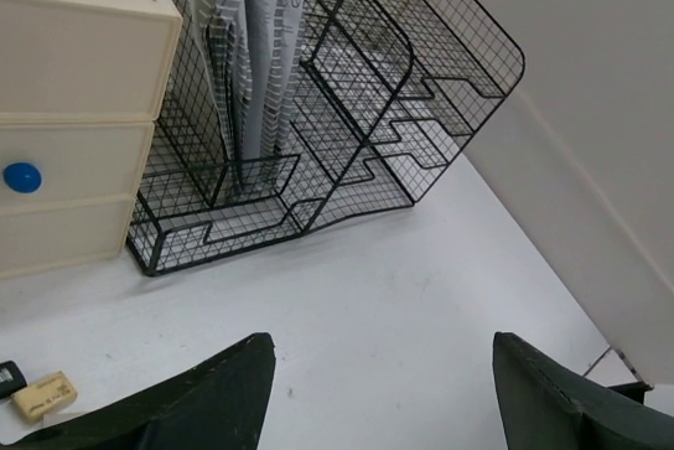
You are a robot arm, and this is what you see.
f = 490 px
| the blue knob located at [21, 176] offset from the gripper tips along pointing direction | 16.1 cm |
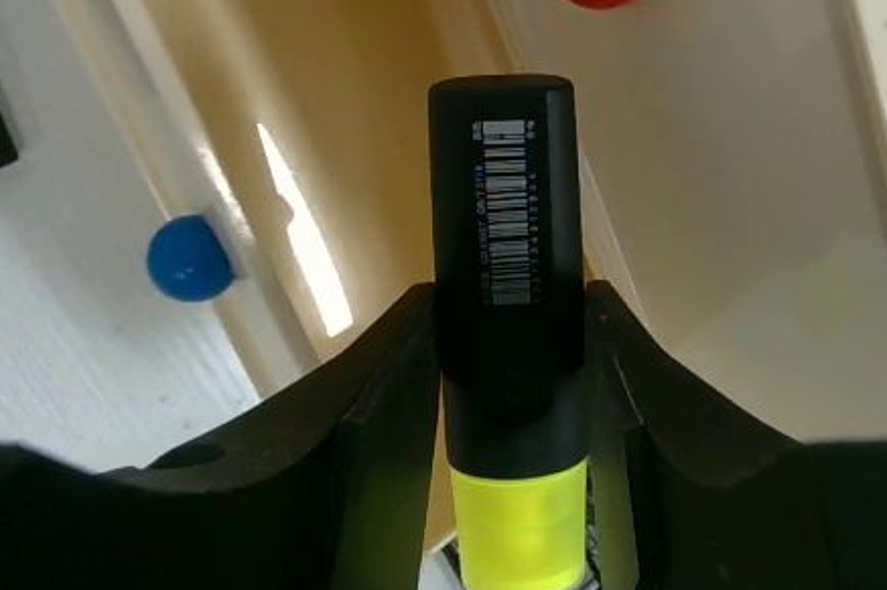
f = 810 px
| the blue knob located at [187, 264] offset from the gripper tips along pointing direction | 1.5 cm |
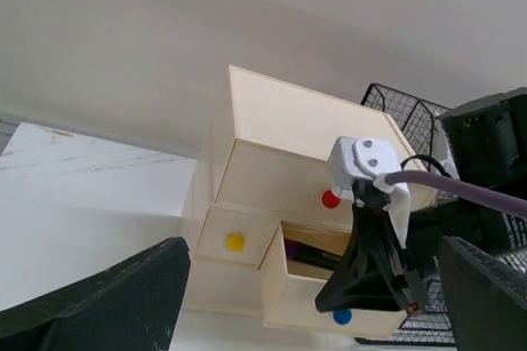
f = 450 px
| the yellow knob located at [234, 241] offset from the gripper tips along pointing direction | 17.7 cm |
